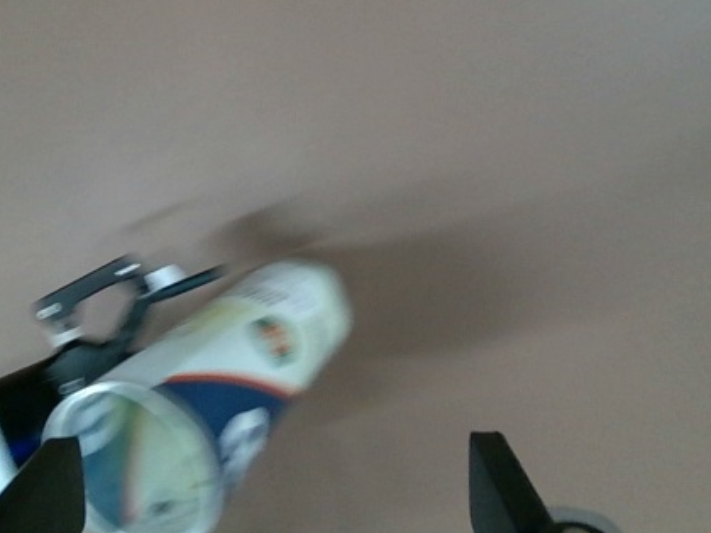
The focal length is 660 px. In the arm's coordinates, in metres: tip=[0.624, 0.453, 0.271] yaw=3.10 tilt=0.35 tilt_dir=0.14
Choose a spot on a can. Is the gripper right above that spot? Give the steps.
Can: pixel (220, 390)
Spot straight below the gripper: (445, 228)
Error right in the image ≈ -0.070 m
Error up in the image ≈ -0.041 m
Image right, in the arm's axes = (cos(yaw), sin(yaw)) = (cos(3.10), sin(3.10)) = (-0.999, 0.042)
Image up, in the arm's axes = (-sin(yaw), cos(yaw)) = (-0.042, -0.999)
Move = error right × image right + error up × image up = -0.070 × (-0.999, 0.042) + (-0.041) × (-0.042, -0.999) = (0.072, 0.038) m
Target = tip + move = (0.624, 0.453) + (0.072, 0.038) = (0.696, 0.491) m
Distance to move = √(0.072² + 0.038²) = 0.081 m
Lined up (within 0.02 m)? 0.081 ≥ 0.02, so no
